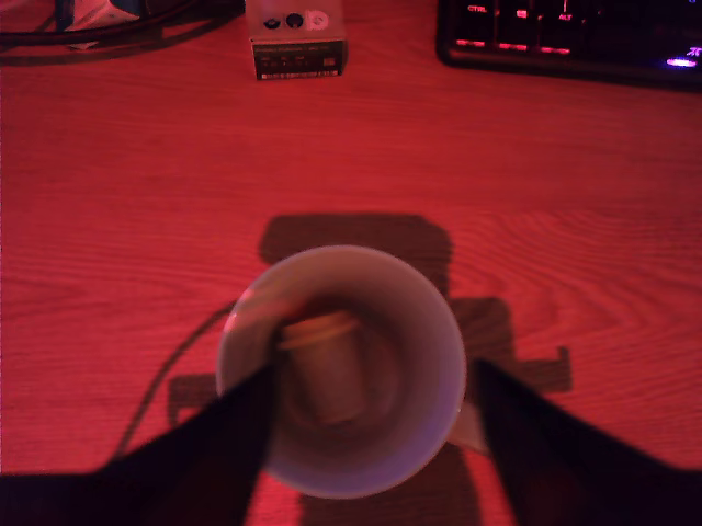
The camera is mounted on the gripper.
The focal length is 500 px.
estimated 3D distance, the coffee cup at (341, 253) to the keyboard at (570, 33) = 21 centimetres.
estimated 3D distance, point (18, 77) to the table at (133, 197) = 10 centimetres.
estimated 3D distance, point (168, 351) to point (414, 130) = 18 centimetres.
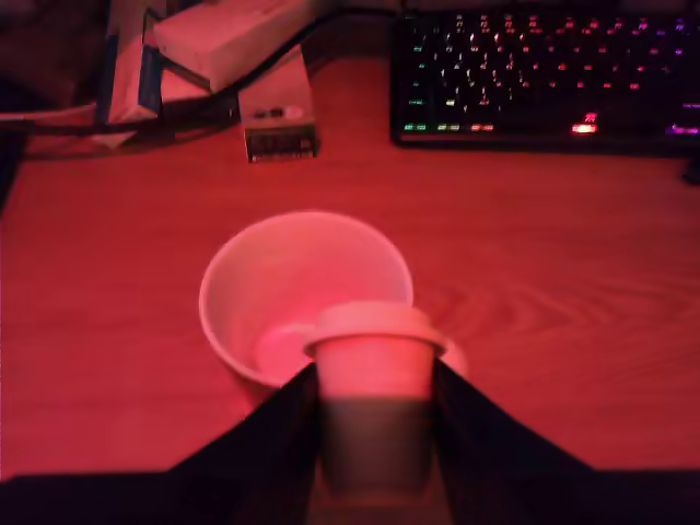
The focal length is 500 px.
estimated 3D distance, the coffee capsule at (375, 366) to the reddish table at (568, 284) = 23 centimetres.
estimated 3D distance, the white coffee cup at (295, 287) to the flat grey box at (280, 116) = 15 centimetres.
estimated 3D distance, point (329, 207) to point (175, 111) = 13 centimetres.
